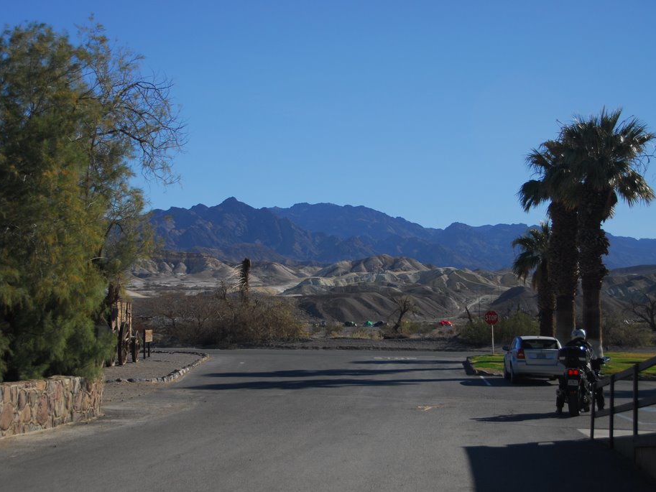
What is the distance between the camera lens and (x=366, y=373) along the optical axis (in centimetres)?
2833

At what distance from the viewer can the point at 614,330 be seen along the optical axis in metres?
47.0

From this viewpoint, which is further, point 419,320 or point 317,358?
point 419,320

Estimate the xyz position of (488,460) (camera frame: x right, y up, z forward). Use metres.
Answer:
(2.16, -2.88, 10.15)

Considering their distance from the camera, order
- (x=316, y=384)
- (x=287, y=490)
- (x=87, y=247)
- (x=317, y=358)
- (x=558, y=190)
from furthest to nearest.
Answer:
(x=317, y=358)
(x=558, y=190)
(x=316, y=384)
(x=87, y=247)
(x=287, y=490)

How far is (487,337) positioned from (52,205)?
38.0 m

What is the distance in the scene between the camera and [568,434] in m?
12.8

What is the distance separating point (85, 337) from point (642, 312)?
204ft

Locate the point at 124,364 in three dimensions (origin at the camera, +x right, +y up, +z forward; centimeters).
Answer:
(-818, -477, 3014)

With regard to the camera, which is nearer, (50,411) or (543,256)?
(50,411)

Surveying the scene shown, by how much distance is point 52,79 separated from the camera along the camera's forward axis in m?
13.8

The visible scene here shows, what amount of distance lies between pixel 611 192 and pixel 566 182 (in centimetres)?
177

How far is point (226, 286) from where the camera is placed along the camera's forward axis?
5546 centimetres

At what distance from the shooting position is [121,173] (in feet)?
56.3

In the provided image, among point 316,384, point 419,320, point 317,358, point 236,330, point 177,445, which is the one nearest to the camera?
point 177,445

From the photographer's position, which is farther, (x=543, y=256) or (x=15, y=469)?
(x=543, y=256)

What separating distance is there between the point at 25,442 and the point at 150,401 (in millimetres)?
6730

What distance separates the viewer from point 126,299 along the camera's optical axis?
23.2 meters

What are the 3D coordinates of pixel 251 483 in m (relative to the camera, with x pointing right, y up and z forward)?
(-0.87, -2.73, 8.61)

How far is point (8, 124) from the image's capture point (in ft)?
41.7

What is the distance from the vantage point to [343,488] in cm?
837

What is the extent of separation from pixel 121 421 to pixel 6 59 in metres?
7.07

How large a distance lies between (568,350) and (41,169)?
10630mm
